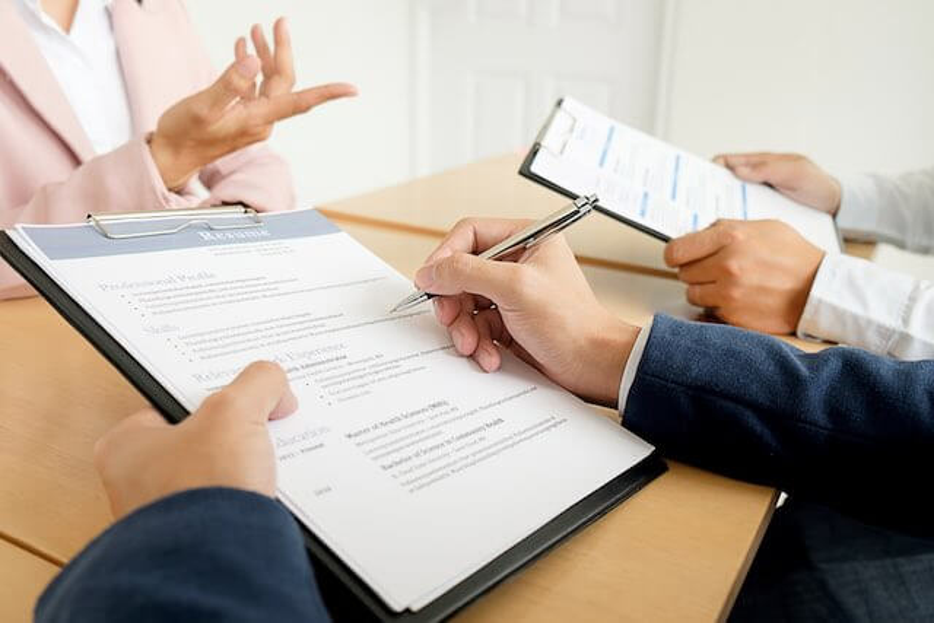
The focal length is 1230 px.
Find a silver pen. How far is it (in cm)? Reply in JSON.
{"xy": [520, 241], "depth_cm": 76.2}
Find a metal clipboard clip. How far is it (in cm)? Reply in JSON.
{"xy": [174, 215], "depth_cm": 79.4}
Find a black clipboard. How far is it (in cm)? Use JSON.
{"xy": [597, 206], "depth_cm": 86.7}
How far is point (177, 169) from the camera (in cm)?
98.9
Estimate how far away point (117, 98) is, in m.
1.160
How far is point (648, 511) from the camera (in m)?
0.658
